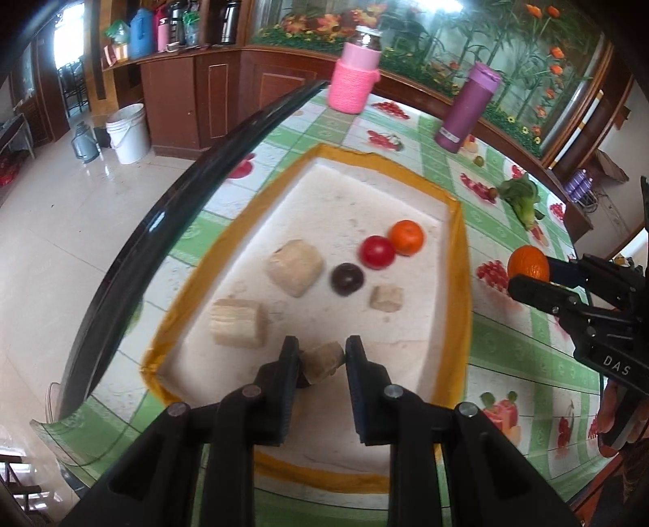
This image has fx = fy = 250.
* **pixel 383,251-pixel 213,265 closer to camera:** pixel 213,265
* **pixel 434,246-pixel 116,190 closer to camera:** pixel 434,246
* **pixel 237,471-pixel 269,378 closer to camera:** pixel 237,471
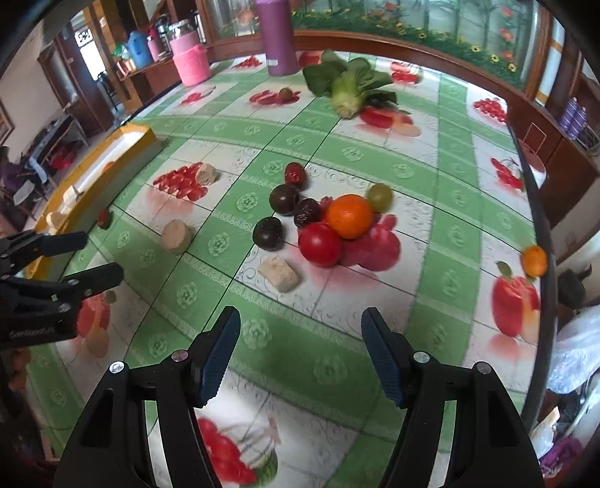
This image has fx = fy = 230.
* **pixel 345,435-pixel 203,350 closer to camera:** pixel 203,350
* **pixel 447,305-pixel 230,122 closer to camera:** pixel 447,305
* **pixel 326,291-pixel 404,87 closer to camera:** pixel 326,291
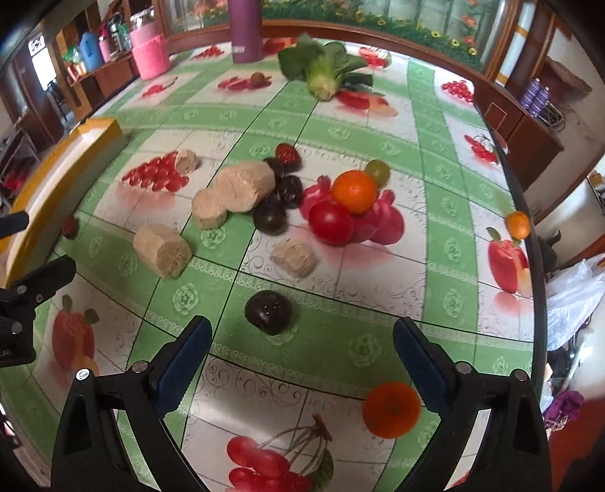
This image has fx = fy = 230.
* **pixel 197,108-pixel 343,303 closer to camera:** pixel 343,303
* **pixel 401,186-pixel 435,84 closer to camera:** pixel 401,186
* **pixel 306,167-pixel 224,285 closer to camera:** pixel 224,285
